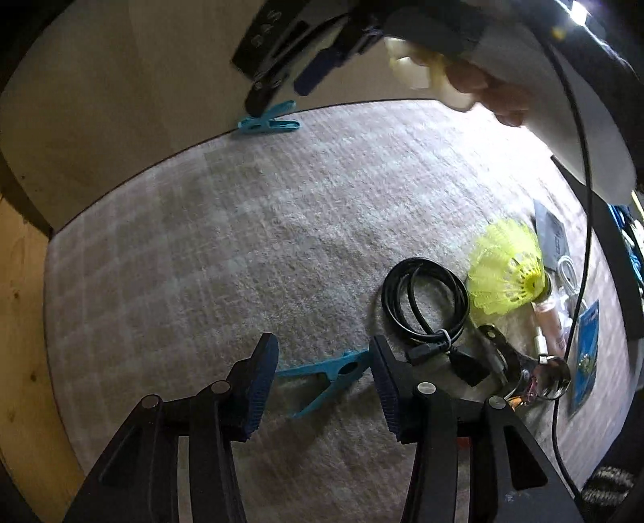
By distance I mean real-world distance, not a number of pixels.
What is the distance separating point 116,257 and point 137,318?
0.06m

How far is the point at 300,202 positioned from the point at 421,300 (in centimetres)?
10.6

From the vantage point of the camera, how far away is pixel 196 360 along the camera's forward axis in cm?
13.0

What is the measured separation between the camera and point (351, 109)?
0.718ft

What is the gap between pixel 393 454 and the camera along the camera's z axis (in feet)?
0.38

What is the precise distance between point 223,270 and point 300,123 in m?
0.16

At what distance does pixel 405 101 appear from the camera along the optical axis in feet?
0.78

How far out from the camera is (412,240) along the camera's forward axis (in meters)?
0.17

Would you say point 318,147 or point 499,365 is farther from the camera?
point 318,147

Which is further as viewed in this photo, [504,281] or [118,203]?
[118,203]

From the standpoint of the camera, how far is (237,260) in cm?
15.4

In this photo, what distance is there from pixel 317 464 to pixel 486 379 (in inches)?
4.85

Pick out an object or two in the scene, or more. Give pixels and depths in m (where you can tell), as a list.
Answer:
- coiled black cable [427, 302]
- blue card [586, 354]
- teal clothespin [333, 370]: 0.126 m
- grey packet [554, 237]
- yellow shuttlecock [507, 274]: 0.125 m

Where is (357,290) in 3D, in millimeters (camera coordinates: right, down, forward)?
(21, 11, 151)

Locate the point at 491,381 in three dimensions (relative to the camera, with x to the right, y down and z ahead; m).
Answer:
(0.118, 0.076, 0.132)

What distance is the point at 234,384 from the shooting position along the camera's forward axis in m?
0.08

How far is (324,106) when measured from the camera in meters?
0.22

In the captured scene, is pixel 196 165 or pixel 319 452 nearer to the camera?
pixel 319 452
